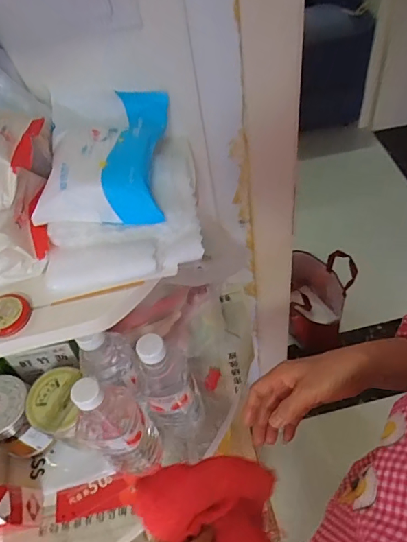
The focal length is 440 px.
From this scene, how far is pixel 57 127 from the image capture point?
448 millimetres

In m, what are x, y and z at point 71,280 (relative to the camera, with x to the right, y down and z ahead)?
(-0.114, 0.009, 0.397)

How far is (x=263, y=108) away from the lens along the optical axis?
0.514 m

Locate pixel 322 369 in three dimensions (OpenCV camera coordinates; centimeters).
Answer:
(12.4, 10.2, 43.7)

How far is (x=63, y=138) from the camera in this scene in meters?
0.437

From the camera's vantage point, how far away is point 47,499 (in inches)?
23.99

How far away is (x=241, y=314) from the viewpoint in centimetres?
74.3

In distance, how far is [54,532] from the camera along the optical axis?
22.98 inches

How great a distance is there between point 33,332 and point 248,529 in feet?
0.945

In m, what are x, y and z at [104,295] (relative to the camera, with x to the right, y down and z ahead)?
(-0.085, 0.022, 0.393)

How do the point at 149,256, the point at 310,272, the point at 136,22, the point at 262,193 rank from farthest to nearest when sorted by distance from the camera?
the point at 310,272 > the point at 262,193 > the point at 136,22 > the point at 149,256

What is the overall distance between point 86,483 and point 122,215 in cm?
40.8

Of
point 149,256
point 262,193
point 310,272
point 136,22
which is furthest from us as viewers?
point 310,272

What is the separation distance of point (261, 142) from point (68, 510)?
1.801ft

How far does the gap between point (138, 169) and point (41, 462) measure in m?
0.465

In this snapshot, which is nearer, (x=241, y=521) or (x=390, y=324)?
(x=241, y=521)

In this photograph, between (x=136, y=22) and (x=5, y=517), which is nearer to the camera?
(x=136, y=22)

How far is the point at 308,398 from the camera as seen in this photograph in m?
0.431

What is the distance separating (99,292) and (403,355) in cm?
30.1

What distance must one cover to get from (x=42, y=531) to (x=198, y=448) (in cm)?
22.9

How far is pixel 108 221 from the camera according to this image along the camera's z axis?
411 millimetres

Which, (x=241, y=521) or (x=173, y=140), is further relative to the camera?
(x=173, y=140)

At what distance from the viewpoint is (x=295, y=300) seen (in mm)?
1506
